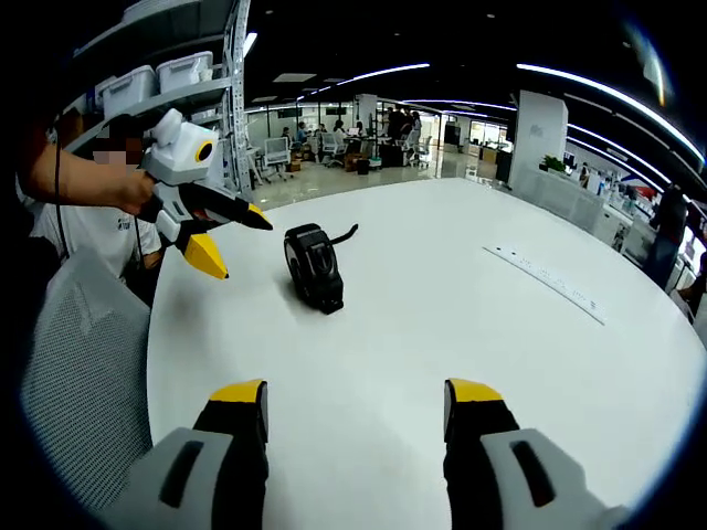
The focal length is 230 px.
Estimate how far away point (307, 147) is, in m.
5.03
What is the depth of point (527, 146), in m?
3.40
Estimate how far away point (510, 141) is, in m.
3.90
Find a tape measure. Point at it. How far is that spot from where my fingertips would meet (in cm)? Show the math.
Where the fingertips would meet: at (364, 379), depth ≈ 12.5 cm
Tape measure: at (315, 266), depth ≈ 25.5 cm
Ahead = object depth - fingertip depth = 25.5 - 12.5 = 13.0 cm
Right of the fingertips ≈ -5.0 cm
Down from the fingertips ≈ -6.8 cm
Straight-line distance = √(ahead² + right² + down²) = √(13.0² + (-5.0)² + (-6.8)²) = 15.5 cm
